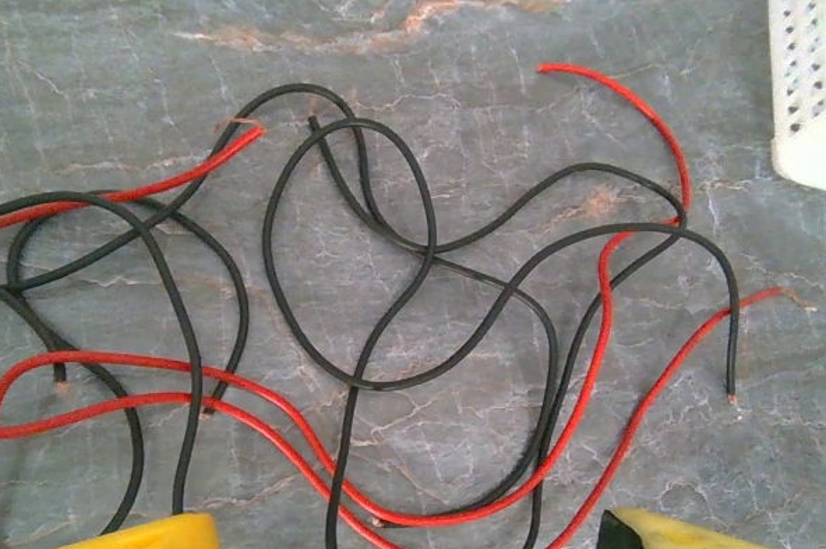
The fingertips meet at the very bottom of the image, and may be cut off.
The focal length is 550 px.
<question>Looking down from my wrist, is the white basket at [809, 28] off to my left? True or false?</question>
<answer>False.</answer>
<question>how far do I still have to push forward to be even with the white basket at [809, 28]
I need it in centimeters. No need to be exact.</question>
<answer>22</answer>
